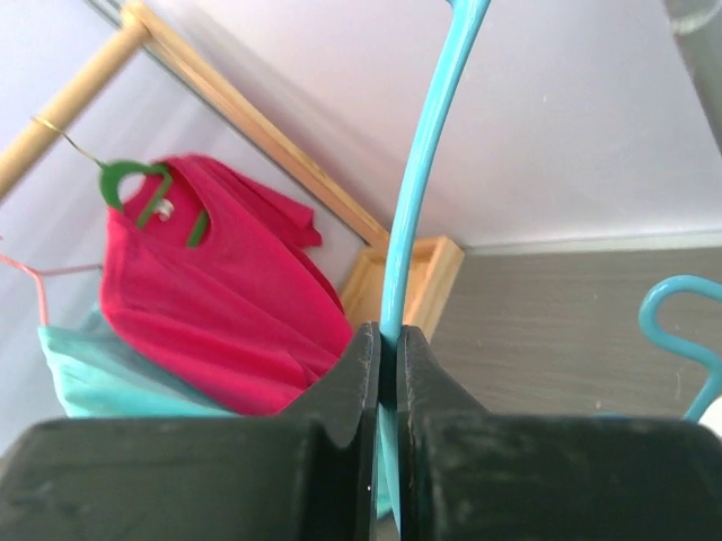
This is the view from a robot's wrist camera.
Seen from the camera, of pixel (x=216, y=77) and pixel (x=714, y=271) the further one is pixel (x=216, y=77).
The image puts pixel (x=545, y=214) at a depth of 670 mm.
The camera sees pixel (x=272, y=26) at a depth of 619 mm.
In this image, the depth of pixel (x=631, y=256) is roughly 588 mm.
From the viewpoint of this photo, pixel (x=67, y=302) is 686 mm away.
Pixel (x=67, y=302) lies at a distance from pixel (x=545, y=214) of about 667 mm.
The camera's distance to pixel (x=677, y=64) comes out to 407 mm.
